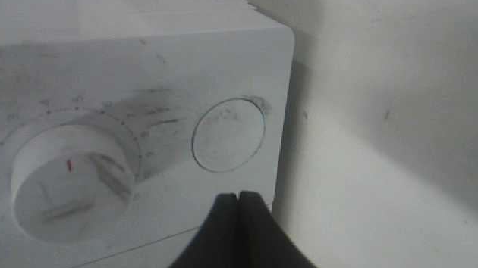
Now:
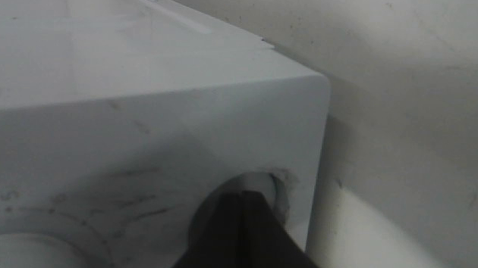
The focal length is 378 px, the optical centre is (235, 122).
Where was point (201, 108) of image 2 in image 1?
[200, 47]
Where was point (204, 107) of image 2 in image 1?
[202, 47]
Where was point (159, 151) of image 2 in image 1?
[172, 76]
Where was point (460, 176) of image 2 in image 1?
[379, 96]
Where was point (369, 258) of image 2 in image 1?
[325, 168]
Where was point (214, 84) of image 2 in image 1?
[209, 31]
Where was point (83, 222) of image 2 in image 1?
[122, 122]
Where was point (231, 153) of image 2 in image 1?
[222, 82]
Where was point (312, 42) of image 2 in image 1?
[287, 5]
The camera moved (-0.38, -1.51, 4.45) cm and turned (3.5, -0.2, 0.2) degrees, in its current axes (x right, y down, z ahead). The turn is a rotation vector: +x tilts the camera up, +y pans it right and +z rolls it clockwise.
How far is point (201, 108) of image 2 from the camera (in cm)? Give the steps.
Same point in image 1: (200, 47)
Lens distortion: small
Corrected for the turn = (200, 47) rotated by (-3.5, 0.2, -0.2) degrees = (201, 71)
Shift in y = 71 - 108 = -37 px
Pixels from centre = 71 - 122 = -51 px
Depth = (focal length · move down - pixels from centre · move ahead) / shift = (378 · (-1.51) - (-51) · 4.45) / (-37) = (-570.78 - (-226.95)) / (-37) = -343.83 / (-37) = 9.3 cm
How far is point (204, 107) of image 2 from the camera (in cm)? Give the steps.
Same point in image 1: (202, 47)
Lens distortion: small
Corrected for the turn = (202, 47) rotated by (-3.5, 0.2, -0.2) degrees = (203, 71)
Shift in y = 71 - 107 = -36 px
Pixels from centre = 71 - 122 = -51 px
Depth = (focal length · move down - pixels from centre · move ahead) / shift = (378 · (-1.51) - (-51) · 4.45) / (-36) = (-570.78 - (-226.95)) / (-36) = -343.83 / (-36) = 9.6 cm
